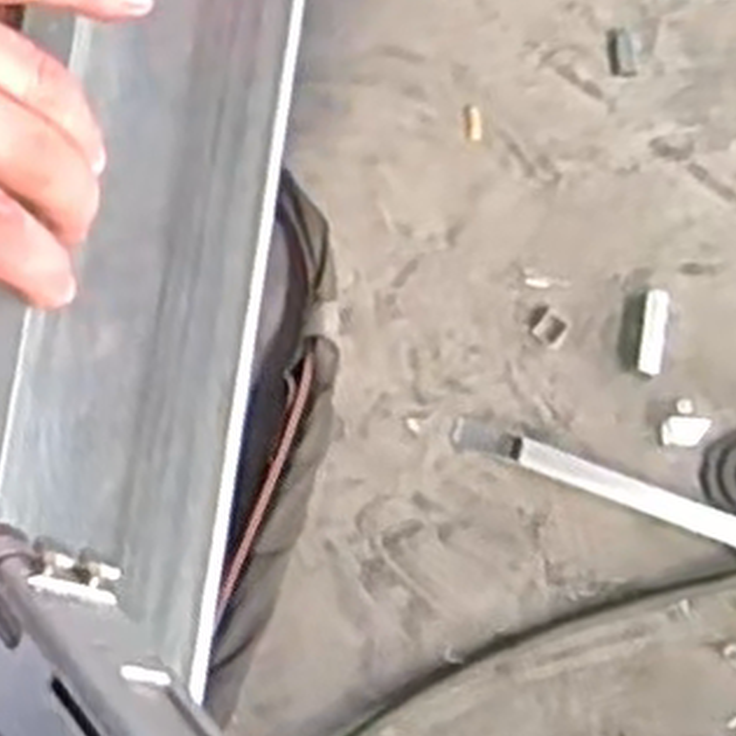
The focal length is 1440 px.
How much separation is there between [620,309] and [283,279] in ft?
1.102

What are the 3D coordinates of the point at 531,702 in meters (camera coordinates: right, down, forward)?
(0.149, 0.307, 1.340)

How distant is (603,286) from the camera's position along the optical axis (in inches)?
57.26

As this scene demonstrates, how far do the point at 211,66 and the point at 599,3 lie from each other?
101.4cm

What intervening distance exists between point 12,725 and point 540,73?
1248 millimetres

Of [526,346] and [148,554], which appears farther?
[526,346]

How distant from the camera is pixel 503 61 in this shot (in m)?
1.481

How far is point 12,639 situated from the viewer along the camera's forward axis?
32.8cm

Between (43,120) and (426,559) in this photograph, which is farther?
(426,559)

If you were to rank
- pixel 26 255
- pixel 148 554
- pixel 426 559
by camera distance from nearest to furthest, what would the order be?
1. pixel 26 255
2. pixel 148 554
3. pixel 426 559

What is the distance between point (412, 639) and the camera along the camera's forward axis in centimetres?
133.8

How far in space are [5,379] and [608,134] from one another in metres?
1.120

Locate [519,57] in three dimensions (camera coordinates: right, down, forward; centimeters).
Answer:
(14.7, -30.7, 148.5)

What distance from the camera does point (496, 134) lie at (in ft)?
4.818

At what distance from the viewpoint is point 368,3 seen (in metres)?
1.478

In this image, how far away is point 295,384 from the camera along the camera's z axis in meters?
1.353

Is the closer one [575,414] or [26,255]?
[26,255]

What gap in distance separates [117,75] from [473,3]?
3.225 ft

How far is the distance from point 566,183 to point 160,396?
1.005 m

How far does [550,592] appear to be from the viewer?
136.6 centimetres

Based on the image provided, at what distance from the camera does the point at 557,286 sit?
1450 millimetres

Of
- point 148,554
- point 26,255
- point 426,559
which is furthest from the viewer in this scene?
point 426,559

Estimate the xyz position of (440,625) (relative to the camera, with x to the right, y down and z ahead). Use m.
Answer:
(0.066, 0.239, 1.345)
